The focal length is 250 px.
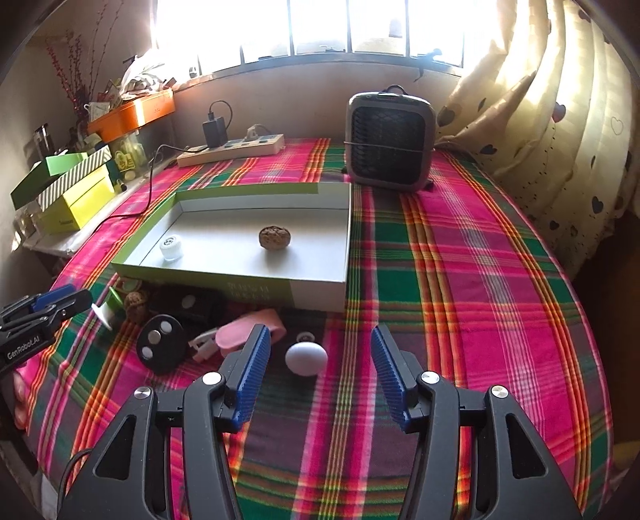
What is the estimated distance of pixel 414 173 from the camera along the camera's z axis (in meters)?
0.28

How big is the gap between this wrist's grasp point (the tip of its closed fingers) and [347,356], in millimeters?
42

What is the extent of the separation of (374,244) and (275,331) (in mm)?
133

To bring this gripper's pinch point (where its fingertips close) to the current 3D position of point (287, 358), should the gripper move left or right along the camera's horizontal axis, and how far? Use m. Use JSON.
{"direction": "left", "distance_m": 0.020}

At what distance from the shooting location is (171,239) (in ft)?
0.77

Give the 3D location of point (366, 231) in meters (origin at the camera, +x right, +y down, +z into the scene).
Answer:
(0.051, -0.040, 0.254)

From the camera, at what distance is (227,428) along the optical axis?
2.42 inches

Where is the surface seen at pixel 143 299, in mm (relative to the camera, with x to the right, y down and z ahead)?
(-151, 27, 174)

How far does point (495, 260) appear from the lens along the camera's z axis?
0.21 m

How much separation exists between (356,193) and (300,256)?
0.14 meters

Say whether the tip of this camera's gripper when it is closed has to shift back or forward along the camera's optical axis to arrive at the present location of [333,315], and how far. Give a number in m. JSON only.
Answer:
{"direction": "forward", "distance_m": 0.054}

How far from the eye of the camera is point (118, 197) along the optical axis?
42.5cm

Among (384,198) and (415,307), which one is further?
(384,198)

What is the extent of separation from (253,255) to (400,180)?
0.670ft

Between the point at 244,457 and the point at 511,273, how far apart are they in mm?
281

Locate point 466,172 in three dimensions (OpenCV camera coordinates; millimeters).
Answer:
(283, -184, 383)

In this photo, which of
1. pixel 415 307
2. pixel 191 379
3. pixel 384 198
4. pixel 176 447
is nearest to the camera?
pixel 176 447

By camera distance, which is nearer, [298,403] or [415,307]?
[298,403]

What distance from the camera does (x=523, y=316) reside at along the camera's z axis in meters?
0.16

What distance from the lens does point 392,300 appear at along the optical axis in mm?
189

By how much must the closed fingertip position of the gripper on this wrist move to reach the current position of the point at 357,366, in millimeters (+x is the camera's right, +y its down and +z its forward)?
(25, 28, 24)

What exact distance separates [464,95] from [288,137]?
440mm

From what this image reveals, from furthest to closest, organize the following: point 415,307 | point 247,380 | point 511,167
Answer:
point 511,167 > point 415,307 > point 247,380

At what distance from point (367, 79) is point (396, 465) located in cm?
64.1

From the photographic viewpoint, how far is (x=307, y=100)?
49.6 centimetres

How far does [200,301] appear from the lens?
0.17 metres
